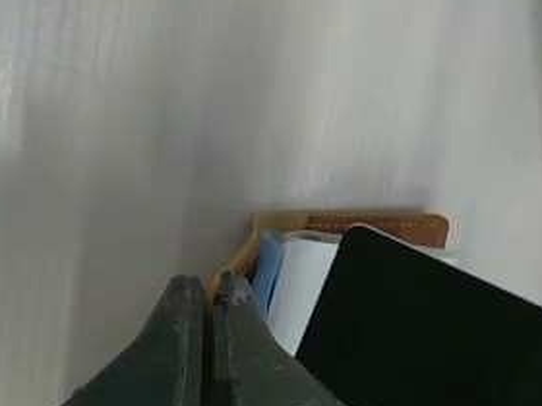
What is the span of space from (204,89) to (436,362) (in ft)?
0.292

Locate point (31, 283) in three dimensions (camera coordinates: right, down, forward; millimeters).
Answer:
(-58, 19, 179)

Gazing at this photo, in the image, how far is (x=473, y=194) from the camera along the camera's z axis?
0.890 feet

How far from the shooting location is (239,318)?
4.60 inches

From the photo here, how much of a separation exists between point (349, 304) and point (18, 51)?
3.94 inches

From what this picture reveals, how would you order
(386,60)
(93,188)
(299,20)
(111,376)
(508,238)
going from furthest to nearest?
(508,238) → (386,60) → (299,20) → (93,188) → (111,376)

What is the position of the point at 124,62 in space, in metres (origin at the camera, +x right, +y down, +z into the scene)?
(-0.035, -0.034, 0.179)

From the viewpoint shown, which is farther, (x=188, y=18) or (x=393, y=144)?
(x=393, y=144)

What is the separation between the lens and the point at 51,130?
17.2cm

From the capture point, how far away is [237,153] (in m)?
0.206

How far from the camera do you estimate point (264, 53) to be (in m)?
0.202

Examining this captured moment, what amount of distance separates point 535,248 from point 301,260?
0.437 ft

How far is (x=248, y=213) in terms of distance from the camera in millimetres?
214

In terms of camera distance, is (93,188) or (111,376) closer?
(111,376)

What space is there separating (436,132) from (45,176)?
0.434ft

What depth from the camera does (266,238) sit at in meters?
0.212

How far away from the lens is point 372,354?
0.621 ft
